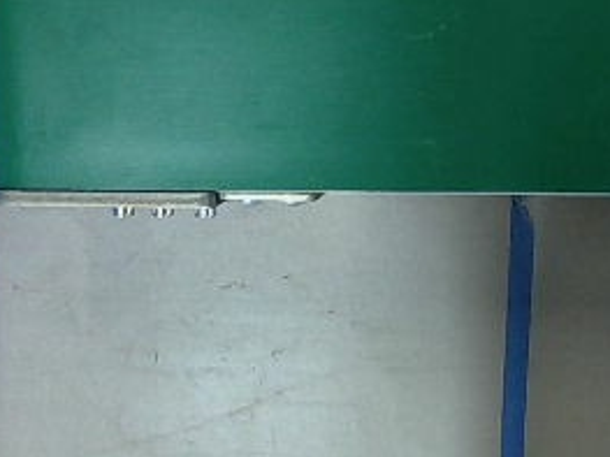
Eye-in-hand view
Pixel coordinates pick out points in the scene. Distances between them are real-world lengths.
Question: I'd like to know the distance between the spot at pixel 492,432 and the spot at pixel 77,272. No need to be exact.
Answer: 0.19 metres.

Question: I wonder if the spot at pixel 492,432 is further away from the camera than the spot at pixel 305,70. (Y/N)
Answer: Y.

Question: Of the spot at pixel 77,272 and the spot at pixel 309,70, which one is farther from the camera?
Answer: The spot at pixel 77,272.

